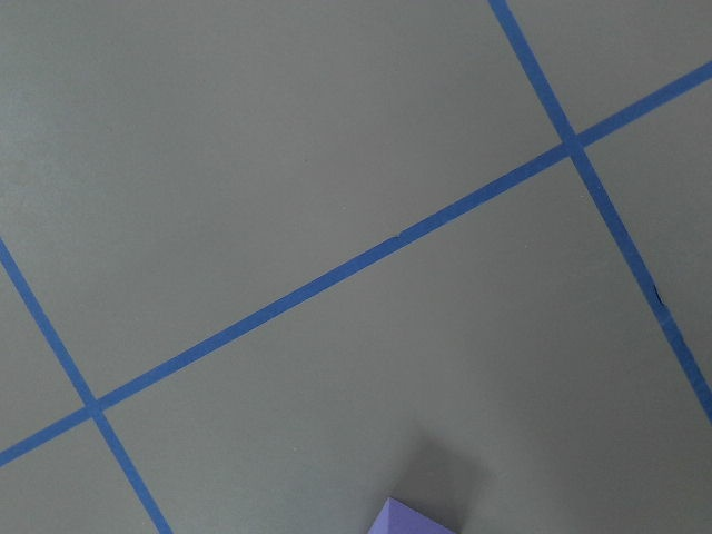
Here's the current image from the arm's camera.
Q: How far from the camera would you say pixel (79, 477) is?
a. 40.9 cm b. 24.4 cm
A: a. 40.9 cm
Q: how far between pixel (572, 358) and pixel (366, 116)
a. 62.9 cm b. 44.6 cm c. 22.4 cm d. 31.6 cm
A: c. 22.4 cm
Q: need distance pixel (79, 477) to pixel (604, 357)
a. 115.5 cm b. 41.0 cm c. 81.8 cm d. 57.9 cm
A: b. 41.0 cm
